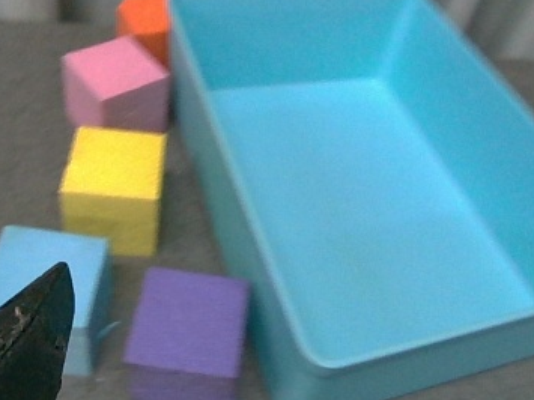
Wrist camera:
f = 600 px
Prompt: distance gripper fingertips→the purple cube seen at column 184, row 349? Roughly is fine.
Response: 22 centimeters

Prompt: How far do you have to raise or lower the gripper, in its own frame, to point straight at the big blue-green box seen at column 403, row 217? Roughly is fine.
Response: down 22 centimeters

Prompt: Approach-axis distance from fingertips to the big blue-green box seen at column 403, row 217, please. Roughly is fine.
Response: 31 centimeters

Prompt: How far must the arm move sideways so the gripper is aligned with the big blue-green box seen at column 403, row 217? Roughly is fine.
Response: right 11 centimeters

